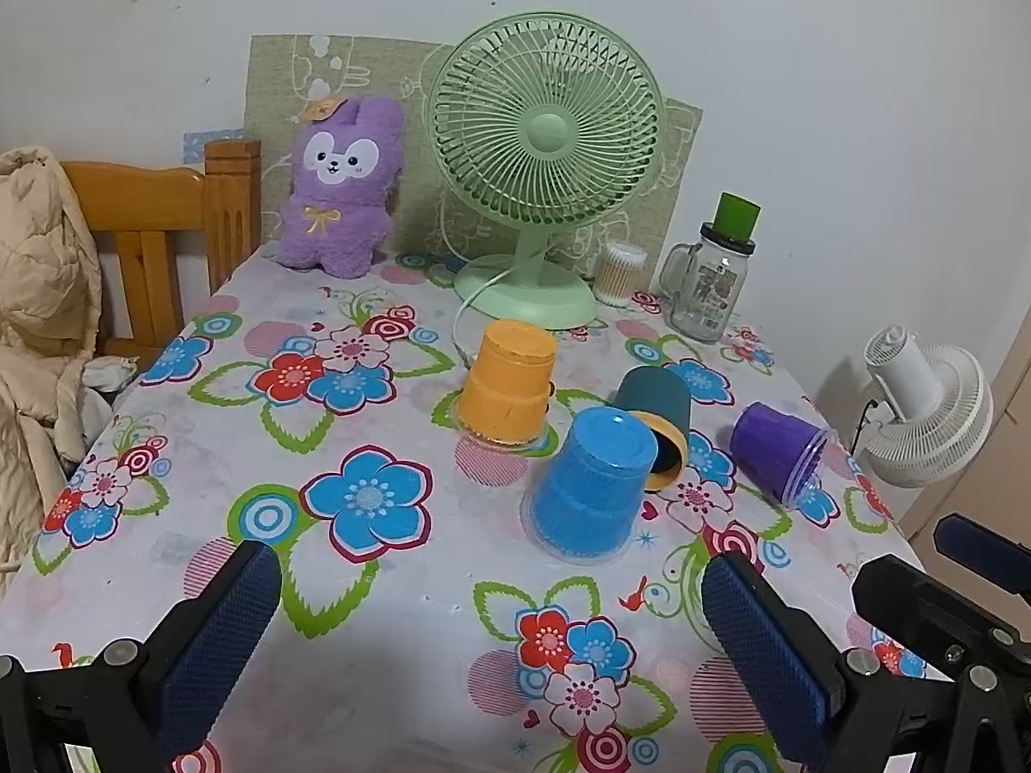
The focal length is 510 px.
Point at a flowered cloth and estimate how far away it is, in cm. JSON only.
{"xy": [400, 647], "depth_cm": 23.9}
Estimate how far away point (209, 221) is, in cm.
57.2
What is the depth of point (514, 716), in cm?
21.7
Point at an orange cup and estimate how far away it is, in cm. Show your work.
Location: (508, 386)
Edges: (491, 442), (530, 324)
Size in pixels = √((530 − 491)² + (442 − 324)²) = 124 px
Actual size ≈ 9.1 cm
Distance from the camera = focal length × actual size ÷ size in pixels = 510 × 9.1 ÷ 124 = 37.4 cm
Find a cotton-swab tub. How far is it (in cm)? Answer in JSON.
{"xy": [618, 271], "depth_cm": 62.3}
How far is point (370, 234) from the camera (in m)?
0.562
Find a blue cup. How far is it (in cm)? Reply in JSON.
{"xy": [589, 485], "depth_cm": 27.6}
